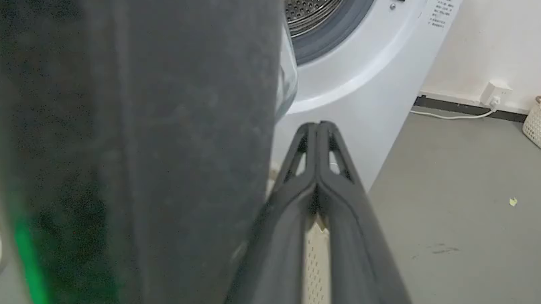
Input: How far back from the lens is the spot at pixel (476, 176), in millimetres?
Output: 937 mm
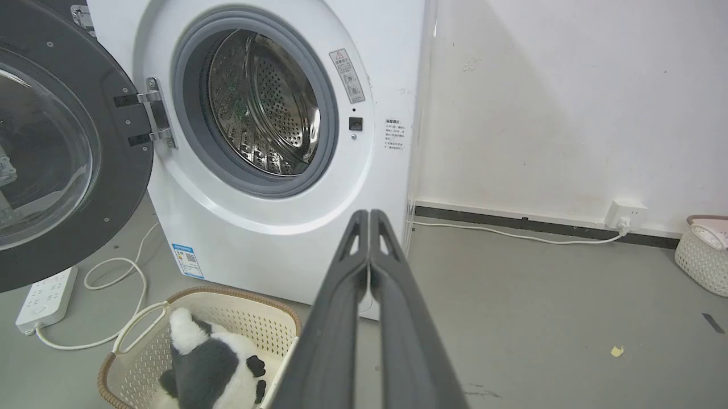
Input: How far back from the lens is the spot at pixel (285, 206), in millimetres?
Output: 578 mm
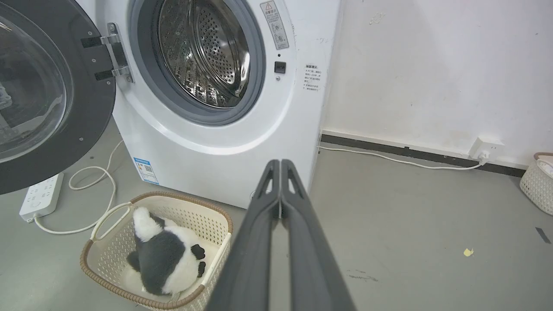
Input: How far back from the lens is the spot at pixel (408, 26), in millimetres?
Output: 731 mm
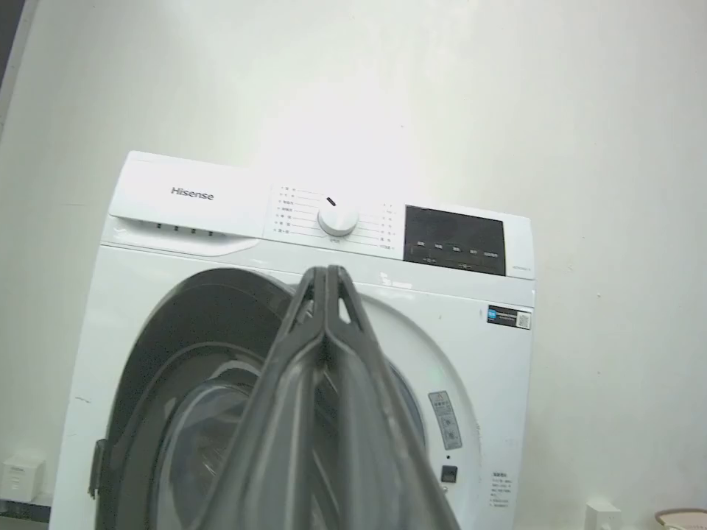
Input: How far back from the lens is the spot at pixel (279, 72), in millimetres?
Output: 875 mm
